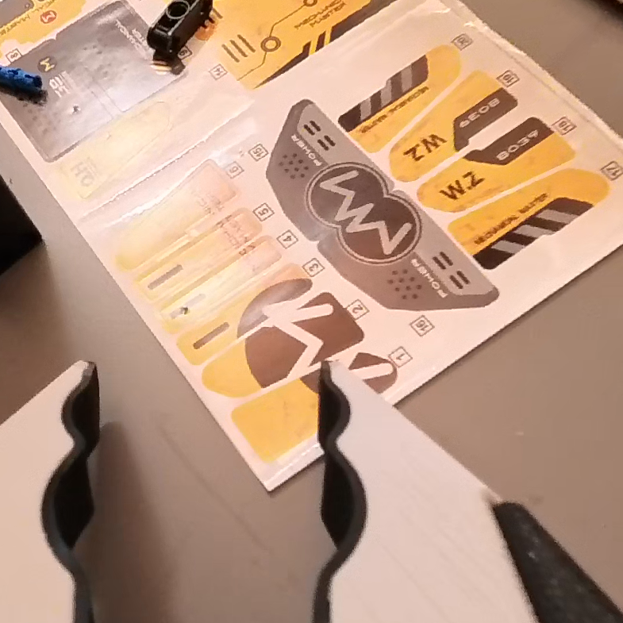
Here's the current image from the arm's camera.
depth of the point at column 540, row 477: 14.9cm
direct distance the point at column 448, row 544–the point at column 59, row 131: 16.9cm
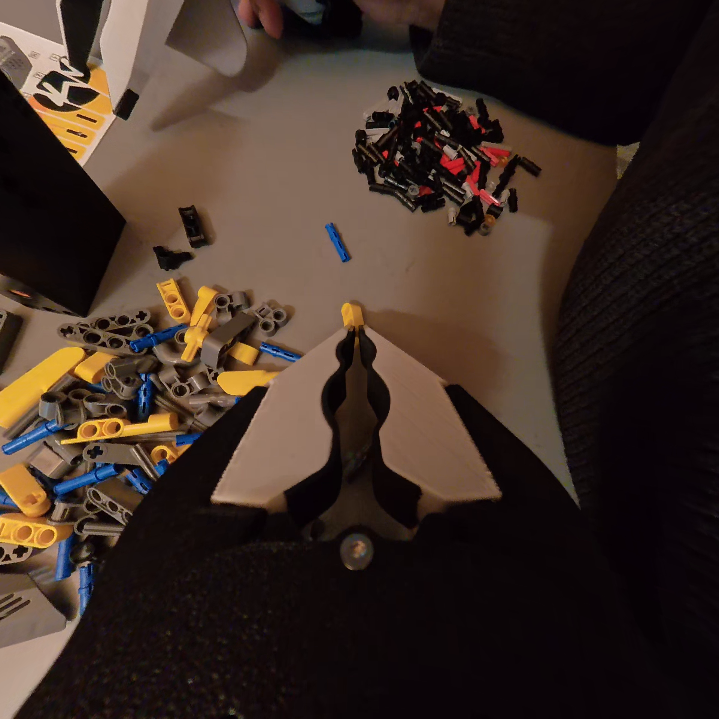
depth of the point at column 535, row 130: 22.8cm
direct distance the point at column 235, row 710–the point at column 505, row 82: 31.4cm
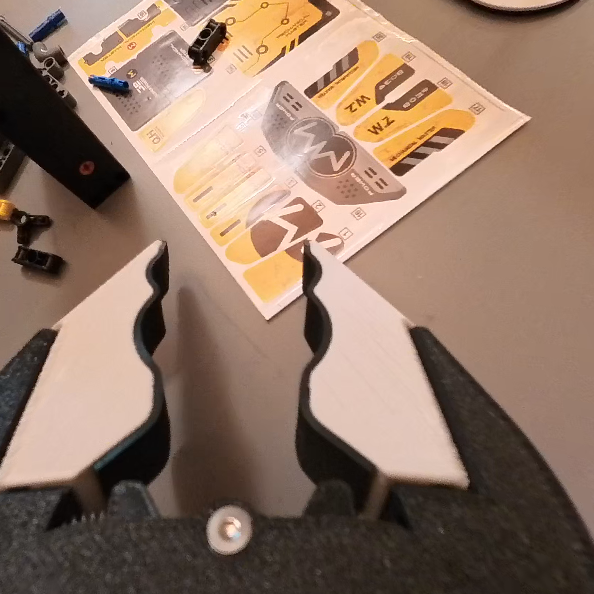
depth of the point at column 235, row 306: 15.4cm
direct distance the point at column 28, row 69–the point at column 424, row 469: 15.2cm
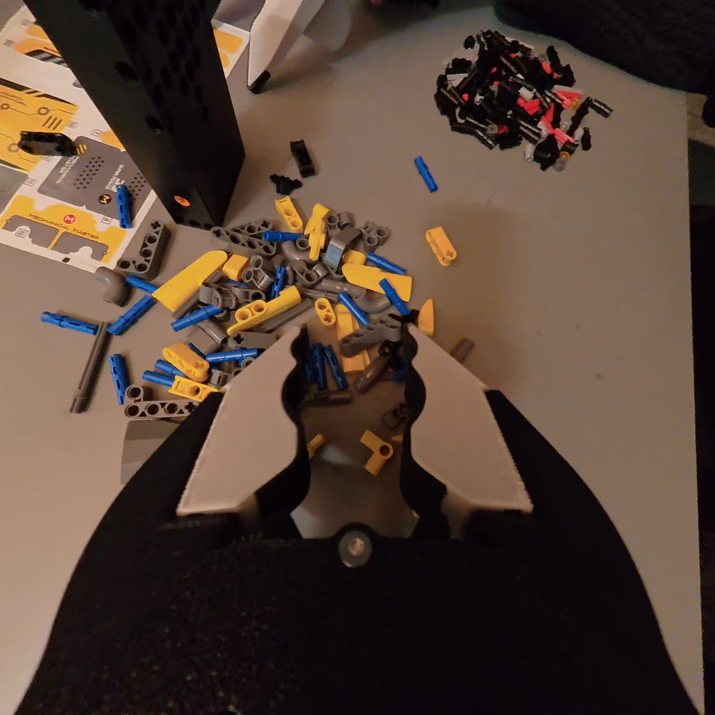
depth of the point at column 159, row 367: 14.1cm
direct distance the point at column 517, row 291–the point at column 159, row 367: 19.8cm
